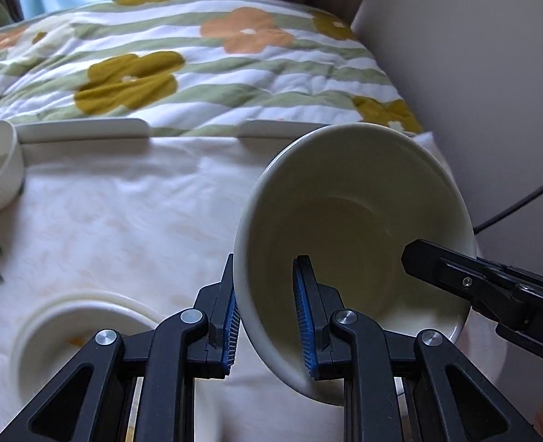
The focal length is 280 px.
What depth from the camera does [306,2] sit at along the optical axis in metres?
1.075

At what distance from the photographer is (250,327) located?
0.089 meters

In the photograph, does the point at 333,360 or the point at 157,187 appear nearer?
the point at 333,360

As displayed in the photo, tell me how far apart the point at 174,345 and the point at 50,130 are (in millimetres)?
341

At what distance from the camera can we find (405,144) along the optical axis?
12.3 centimetres

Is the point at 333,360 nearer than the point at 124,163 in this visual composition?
Yes

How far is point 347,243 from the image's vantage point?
0.146 m

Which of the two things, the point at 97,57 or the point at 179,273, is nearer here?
the point at 179,273

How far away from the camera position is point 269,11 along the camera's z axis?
0.839 meters

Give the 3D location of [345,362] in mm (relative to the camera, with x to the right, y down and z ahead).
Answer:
(20, 39, 69)

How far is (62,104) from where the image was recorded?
0.504 meters

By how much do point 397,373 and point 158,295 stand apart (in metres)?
0.229

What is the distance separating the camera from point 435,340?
0.068 metres

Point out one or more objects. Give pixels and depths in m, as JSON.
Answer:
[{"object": "large cream bowl", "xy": [361, 223], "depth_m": 0.147}, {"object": "bed", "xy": [159, 61], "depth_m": 0.628}]

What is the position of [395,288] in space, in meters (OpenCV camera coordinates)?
(0.067, 0.038, 0.142)

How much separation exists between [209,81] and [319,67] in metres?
0.359

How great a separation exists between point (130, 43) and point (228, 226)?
736 mm

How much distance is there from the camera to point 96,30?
2.049 ft
